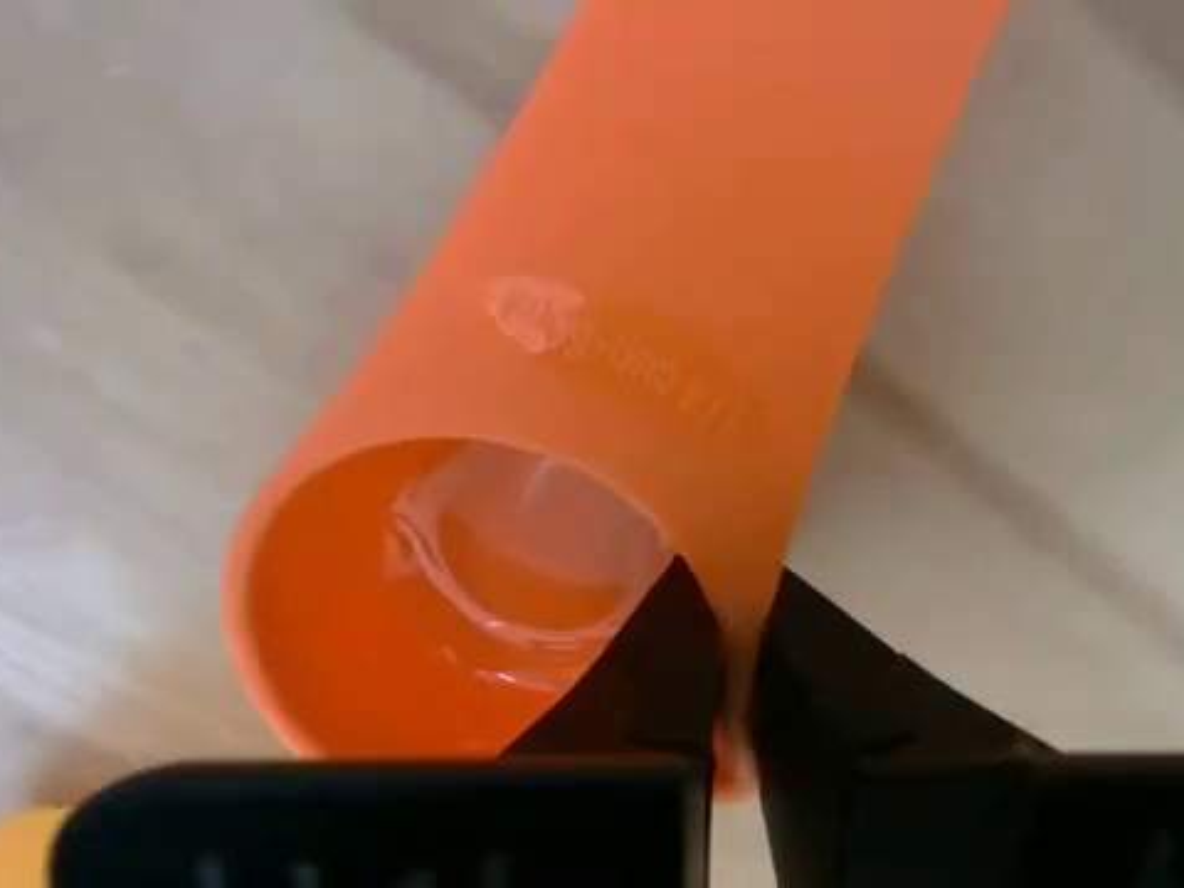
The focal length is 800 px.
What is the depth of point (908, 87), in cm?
7.7
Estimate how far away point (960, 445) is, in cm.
9.7
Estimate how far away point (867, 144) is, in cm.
7.8
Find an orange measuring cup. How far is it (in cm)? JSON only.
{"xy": [608, 371], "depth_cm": 8.1}
